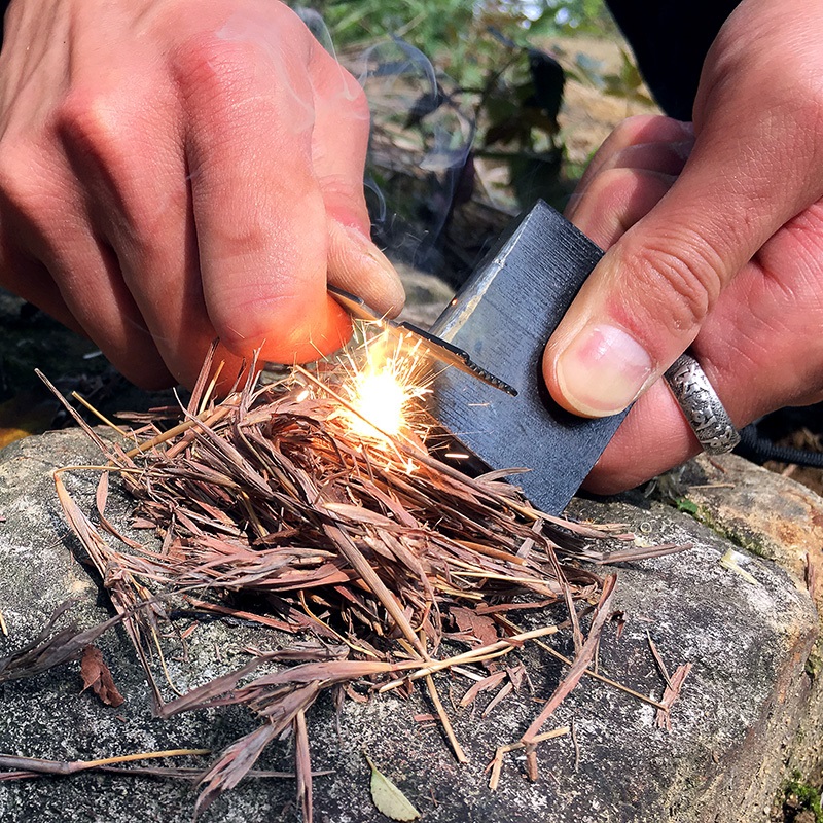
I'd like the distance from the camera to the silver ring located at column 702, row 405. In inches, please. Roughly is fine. 9in
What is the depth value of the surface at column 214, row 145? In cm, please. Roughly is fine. 19cm
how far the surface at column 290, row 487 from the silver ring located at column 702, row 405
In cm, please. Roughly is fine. 9cm
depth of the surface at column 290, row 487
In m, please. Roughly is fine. 0.17m
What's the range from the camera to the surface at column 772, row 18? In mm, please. 207mm
